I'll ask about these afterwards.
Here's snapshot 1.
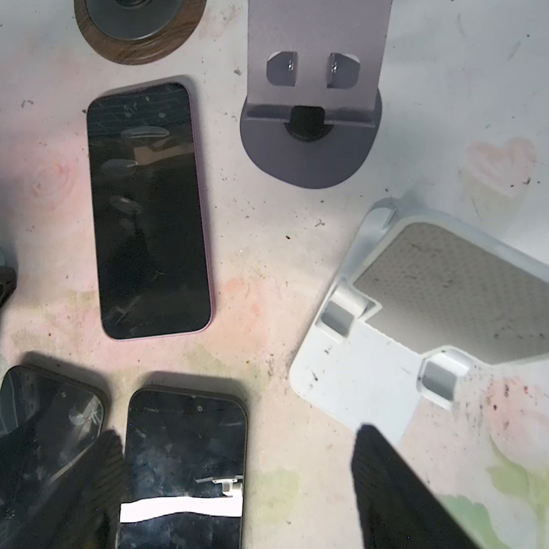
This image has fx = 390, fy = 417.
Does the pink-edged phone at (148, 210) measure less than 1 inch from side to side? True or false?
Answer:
False
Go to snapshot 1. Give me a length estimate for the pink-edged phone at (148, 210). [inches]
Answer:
6
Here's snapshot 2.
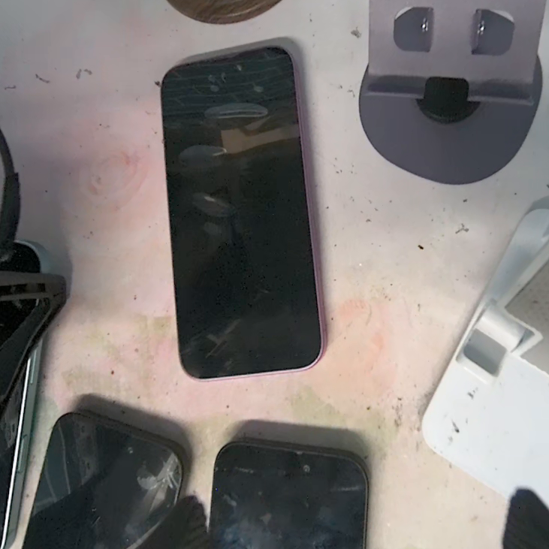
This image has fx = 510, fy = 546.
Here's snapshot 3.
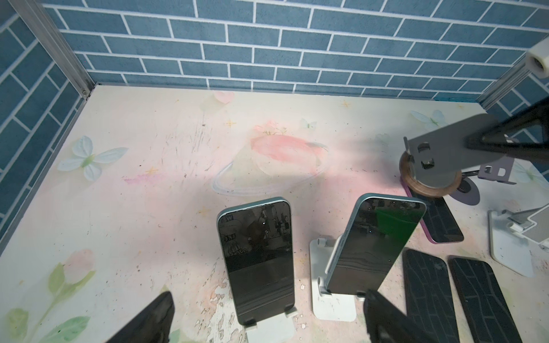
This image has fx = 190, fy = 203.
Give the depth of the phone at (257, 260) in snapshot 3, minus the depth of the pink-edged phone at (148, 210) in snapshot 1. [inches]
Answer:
-2
